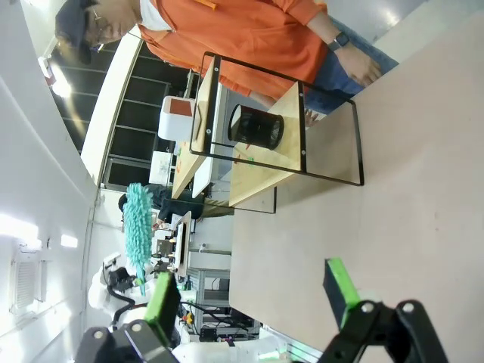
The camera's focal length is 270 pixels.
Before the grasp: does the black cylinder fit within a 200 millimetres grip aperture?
yes
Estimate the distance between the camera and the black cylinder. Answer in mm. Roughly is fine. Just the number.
560
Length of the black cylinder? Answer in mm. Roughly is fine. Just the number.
116
